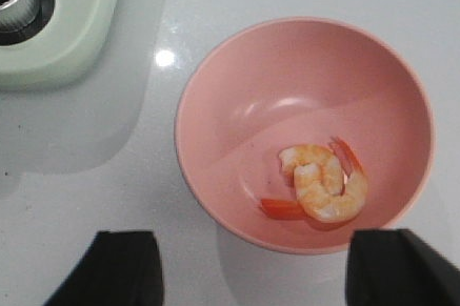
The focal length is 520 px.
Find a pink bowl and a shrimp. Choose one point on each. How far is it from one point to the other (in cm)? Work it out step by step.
Pink bowl: pixel (293, 81), depth ≈ 32.0 cm
Shrimp: pixel (327, 199), depth ≈ 29.3 cm
Difference across the image ≈ 7.1 cm
Depth difference = 32.0 − 29.3 = 2.7 cm
Total distance = √(difference across the image² + depth difference²) = √(7.1² + 2.7²) = 7.6 cm
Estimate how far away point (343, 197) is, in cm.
29.5
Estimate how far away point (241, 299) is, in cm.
29.6
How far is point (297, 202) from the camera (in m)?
0.30
